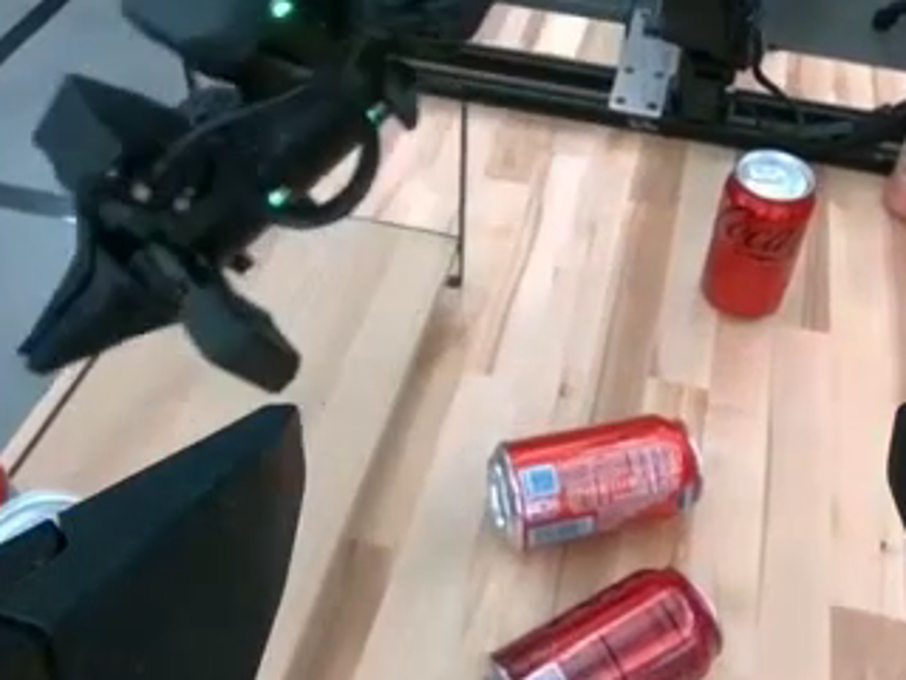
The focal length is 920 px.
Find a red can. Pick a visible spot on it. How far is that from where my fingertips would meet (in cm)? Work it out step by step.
Where the fingertips would meet: pixel (600, 446), depth ≈ 11.0 cm
Red can: pixel (584, 480), depth ≈ 52.9 cm
Forward = object depth - fingertip depth = 52.9 - 11.0 = 41.9 cm
Right of the fingertips ≈ 3.0 cm
Down from the fingertips ≈ 9.3 cm
Distance = sqrt(forward^2 + right^2 + down^2) = sqrt(41.9^2 + 3.0^2 + 9.3^2) = 43.0 cm
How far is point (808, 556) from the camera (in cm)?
57.1
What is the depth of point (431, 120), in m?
0.877
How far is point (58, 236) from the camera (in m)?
1.819
